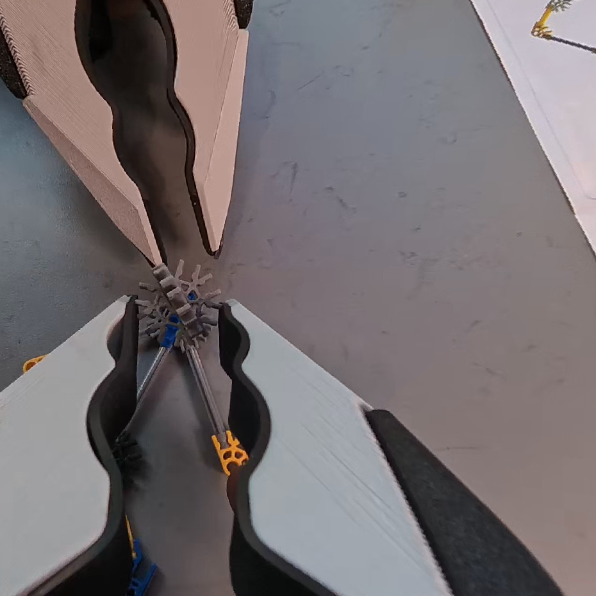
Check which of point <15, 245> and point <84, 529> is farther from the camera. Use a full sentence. Measured from the camera, the farther of point <15, 245> and point <84, 529> is point <15, 245>.
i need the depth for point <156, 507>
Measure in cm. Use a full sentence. From the viewpoint of this photo, point <156, 507> is 15.2 cm away.
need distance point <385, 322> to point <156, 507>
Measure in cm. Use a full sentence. Between point <385, 322> and point <156, 507>, the distance is 10.0 cm.
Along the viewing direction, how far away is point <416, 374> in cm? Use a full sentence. From the lens, point <416, 374> is about 18.4 cm away.
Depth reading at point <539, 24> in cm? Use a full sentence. The range from the camera to point <539, 24> is 25.7 cm.
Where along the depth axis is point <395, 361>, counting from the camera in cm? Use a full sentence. The scene depth at point <395, 361> is 18.5 cm.
